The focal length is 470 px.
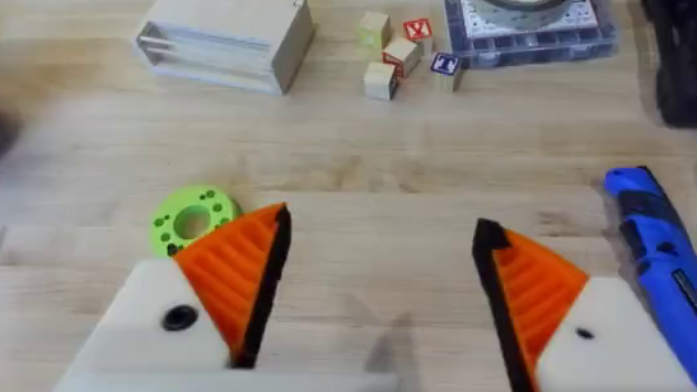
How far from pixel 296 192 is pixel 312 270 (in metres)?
0.089

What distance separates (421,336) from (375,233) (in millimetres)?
110

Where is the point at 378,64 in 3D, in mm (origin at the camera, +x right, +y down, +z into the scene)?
(34, -149, 527)

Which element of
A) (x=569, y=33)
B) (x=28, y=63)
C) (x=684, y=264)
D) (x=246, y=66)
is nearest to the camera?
(x=684, y=264)

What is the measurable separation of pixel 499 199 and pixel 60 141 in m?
0.510

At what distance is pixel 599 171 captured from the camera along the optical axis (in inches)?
18.30

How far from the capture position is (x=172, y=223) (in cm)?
48.0

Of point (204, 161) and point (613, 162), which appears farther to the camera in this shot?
point (204, 161)

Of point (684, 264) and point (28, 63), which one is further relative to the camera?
point (28, 63)

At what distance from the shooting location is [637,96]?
499mm

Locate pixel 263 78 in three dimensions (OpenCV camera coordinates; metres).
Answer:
(-0.101, -0.141, 0.565)

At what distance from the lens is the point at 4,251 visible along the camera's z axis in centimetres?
51.4

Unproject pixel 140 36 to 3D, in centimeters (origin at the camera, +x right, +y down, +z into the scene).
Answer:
(-24.4, -18.8, 56.3)

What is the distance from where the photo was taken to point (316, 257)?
0.464 m

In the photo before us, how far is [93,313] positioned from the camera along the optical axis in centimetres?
46.8

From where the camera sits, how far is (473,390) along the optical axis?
39.1 centimetres

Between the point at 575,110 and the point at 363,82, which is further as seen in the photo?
the point at 363,82

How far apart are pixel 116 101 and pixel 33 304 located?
9.94 inches

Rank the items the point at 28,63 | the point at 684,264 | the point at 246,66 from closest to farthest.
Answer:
the point at 684,264
the point at 246,66
the point at 28,63

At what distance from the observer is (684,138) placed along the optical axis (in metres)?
0.469

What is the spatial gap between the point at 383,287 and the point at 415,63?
0.272 meters

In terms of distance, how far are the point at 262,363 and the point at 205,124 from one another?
285 millimetres

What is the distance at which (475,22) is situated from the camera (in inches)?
20.89
